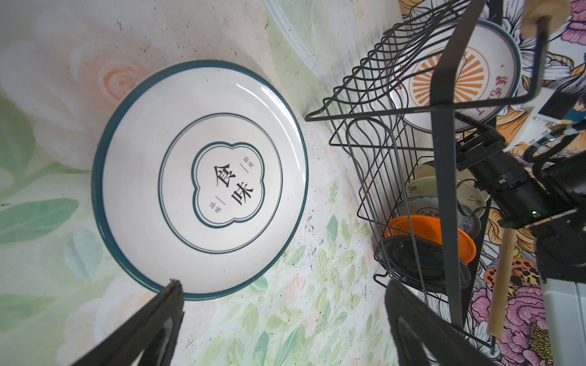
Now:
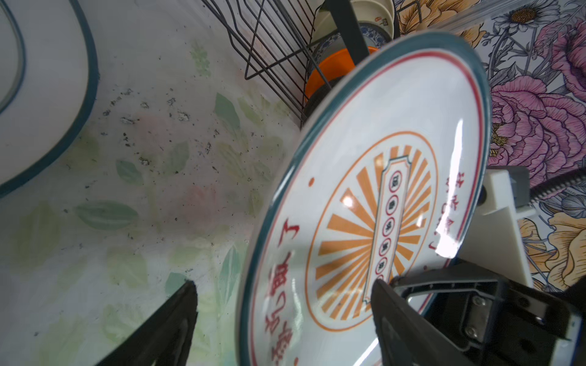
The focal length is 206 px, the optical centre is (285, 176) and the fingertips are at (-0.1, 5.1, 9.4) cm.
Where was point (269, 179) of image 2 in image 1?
[336, 283]
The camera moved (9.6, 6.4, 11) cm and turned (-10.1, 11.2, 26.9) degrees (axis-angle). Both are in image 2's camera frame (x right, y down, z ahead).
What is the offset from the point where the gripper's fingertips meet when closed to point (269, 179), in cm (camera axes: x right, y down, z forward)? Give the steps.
Same point in image 1: (336, 283)
Lens distortion: small
Without the rotation = (336, 283) rotated by (10.1, -11.2, -26.9) degrees = (324, 216)
Parallax in x = 324 − 269 = 55 px
Pixels from centre = 324 − 285 = 39 px
Depth = (focal length × move right − pixels from centre × move ahead) / parallax = (206 × 9.6 − 39 × 11) / 55 = (1977.6 − 429) / 55 = 1548.6 / 55 = 28.2 cm
Right of the camera = (x − centre x) × depth / focal length = (269 − 285) × 28.2 / 206 = -2.2 cm
Down from the camera = (y − centre y) × depth / focal length = (179 − 176) × 28.2 / 206 = 0.4 cm
From the fingertips = (right, down, depth) − fingertips = (-2.2, 0.4, 28.2) − (-0.1, 5.1, 9.4) = (-2.1, -4.7, 18.8) cm
Is that point where the fingertips would close? no
